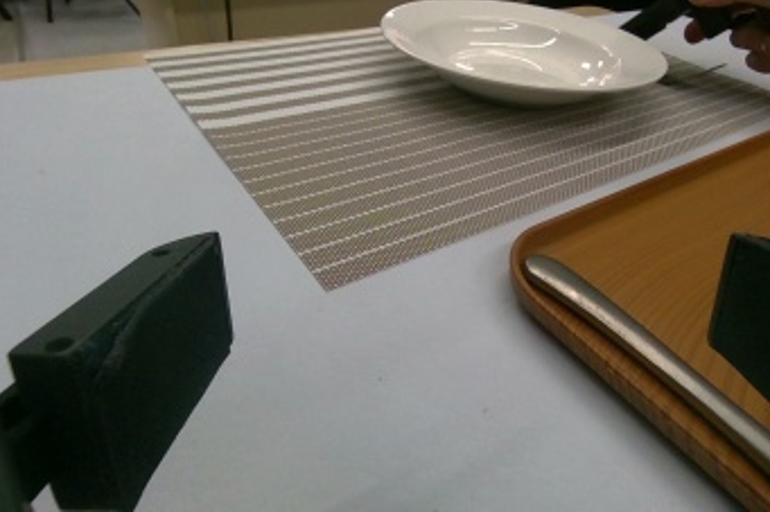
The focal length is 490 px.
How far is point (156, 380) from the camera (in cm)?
6.7
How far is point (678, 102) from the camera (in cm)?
39.3
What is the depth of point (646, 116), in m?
0.36
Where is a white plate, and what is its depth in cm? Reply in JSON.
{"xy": [531, 55], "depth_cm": 42.6}
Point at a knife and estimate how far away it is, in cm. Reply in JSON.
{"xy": [549, 274], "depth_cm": 19.6}
